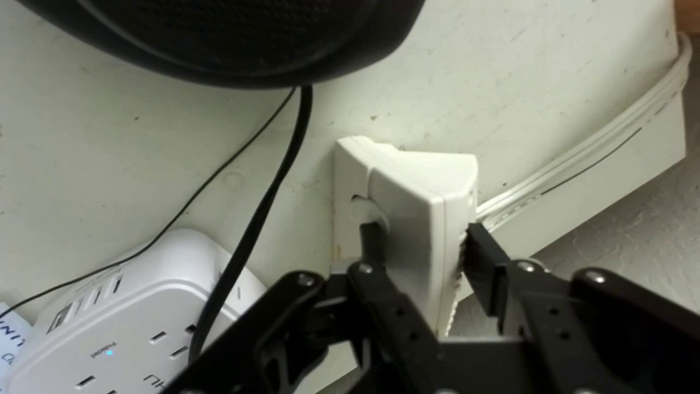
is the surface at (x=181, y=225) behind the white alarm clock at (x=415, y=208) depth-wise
Yes
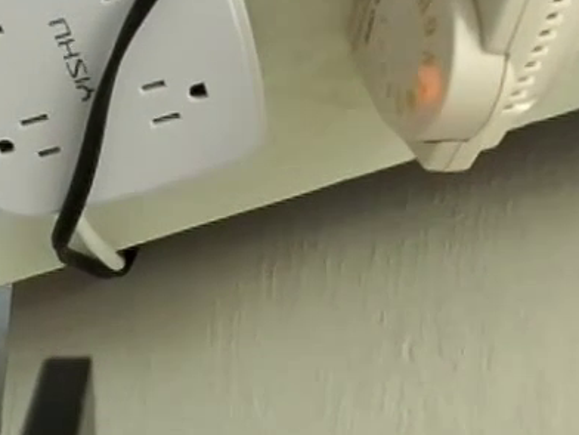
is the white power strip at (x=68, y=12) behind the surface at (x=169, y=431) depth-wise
No
